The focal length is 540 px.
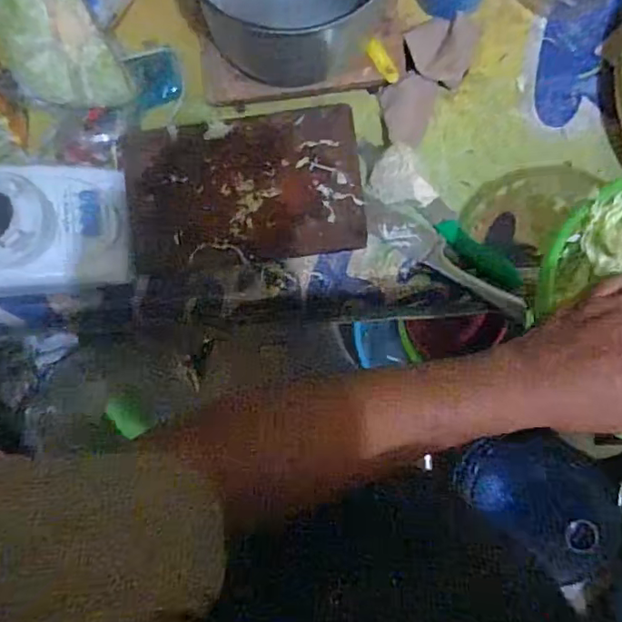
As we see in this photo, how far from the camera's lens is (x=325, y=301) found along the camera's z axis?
67.4 centimetres

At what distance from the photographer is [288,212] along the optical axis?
638mm

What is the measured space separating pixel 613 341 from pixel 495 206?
362 mm

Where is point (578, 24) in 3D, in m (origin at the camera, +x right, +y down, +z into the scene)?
(0.330, -0.354, 0.672)

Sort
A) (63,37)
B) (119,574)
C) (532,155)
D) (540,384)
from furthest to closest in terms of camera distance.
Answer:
(532,155) → (63,37) → (540,384) → (119,574)

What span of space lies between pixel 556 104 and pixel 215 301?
0.490m

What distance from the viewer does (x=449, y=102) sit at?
2.223 feet

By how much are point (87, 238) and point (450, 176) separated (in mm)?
447

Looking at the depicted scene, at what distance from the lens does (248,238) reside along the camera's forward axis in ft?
2.113

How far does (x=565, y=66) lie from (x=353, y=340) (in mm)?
429

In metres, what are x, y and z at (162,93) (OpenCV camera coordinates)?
(-0.185, -0.271, 0.679)

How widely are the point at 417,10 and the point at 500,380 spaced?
53.4 centimetres

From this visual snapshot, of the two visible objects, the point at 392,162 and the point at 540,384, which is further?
the point at 392,162

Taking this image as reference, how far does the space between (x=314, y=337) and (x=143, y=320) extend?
219mm

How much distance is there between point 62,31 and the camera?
1.937ft

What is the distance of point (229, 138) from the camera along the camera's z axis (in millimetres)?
639

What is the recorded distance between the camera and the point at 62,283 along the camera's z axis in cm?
64.4

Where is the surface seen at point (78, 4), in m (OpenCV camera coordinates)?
(-0.247, -0.326, 0.579)

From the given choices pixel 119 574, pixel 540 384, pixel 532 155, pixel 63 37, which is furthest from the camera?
pixel 532 155

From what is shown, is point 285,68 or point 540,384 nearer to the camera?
point 540,384

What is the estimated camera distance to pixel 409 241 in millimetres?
652

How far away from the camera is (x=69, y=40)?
596 millimetres

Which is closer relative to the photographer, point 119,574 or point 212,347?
point 119,574
